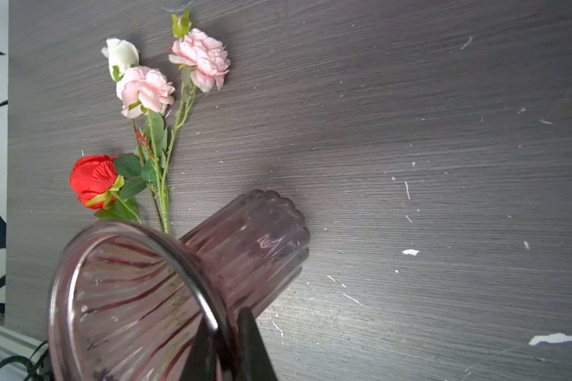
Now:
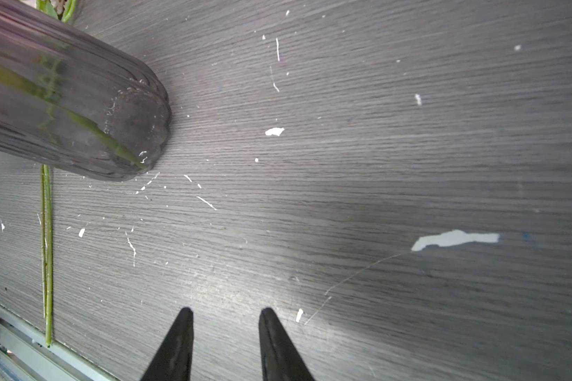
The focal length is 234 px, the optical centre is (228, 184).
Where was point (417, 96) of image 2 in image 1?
[525, 242]
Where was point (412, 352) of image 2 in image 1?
out of view
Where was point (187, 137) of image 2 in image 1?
[327, 246]
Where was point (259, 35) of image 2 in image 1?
[389, 176]
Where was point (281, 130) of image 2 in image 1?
[417, 252]
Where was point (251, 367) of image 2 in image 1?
out of view
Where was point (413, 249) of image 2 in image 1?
[530, 343]
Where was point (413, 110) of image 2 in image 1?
[522, 251]
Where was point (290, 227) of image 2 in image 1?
[432, 323]
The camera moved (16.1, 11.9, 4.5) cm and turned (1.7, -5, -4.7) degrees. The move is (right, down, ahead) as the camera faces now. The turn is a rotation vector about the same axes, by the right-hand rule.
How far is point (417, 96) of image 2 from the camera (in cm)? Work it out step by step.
Match in image 1: (525, 242)
Lens distortion: small
With the camera's turn undone = (525, 242) rotated by (-1.7, 5, 4.7) degrees = (582, 286)
Disparity in y = 286 - 96 = 190 px
Pixels from centre = 286 - 184 = 102 px
Depth = (focal length × move down - pixels from centre × move ahead) / disparity = (234 × 11.9 - 102 × 4.5) / 190 = (2784.6 - 459) / 190 = 2325.6 / 190 = 12.2 cm
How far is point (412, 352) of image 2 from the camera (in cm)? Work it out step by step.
Match in image 1: out of view, so can't triangulate
Depth by eye ≈ 12.2 cm
